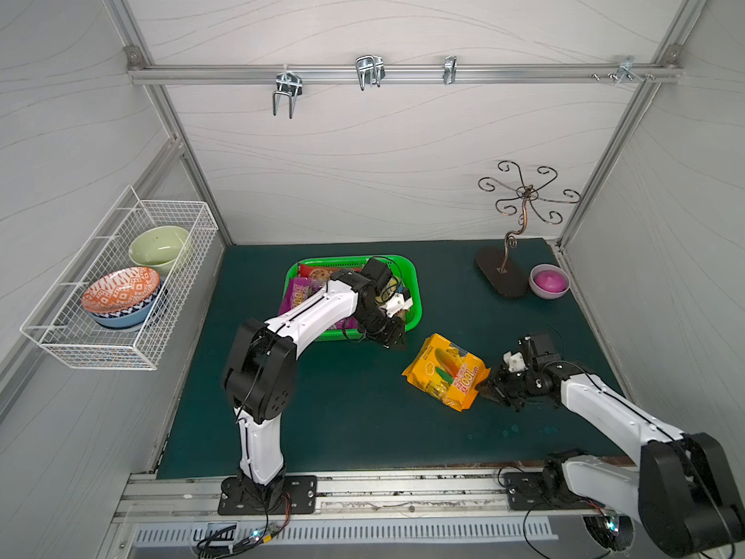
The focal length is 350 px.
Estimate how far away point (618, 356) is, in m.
1.010
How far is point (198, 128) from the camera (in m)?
0.947
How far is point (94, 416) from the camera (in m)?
0.681
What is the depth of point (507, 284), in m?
1.116
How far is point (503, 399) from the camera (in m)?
0.778
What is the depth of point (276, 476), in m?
0.651
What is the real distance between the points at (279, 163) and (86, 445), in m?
0.790
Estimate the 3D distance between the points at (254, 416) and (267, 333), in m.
0.120
